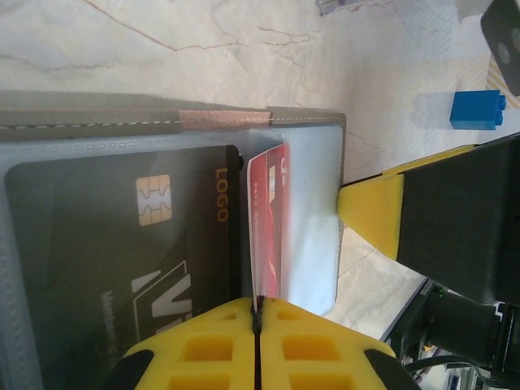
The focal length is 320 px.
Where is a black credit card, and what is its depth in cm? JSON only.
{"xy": [128, 237], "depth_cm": 7.2}
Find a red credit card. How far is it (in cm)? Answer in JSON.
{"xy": [268, 180], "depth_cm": 10.6}
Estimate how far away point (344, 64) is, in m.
0.153
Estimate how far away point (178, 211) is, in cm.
8.2
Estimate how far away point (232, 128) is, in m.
0.105
